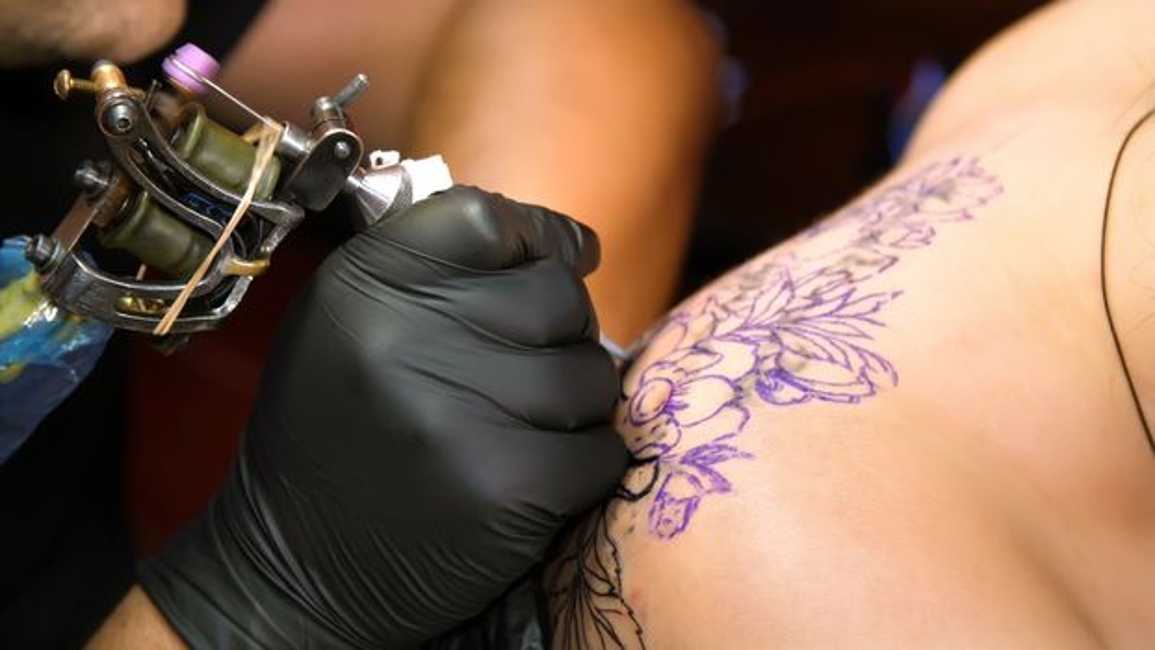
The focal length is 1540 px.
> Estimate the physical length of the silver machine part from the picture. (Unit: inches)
In the real world, the longest dimension of the silver machine part is about 4 inches.
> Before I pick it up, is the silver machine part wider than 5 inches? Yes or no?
no
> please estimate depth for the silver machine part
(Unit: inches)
The silver machine part is at a depth of 15 inches.
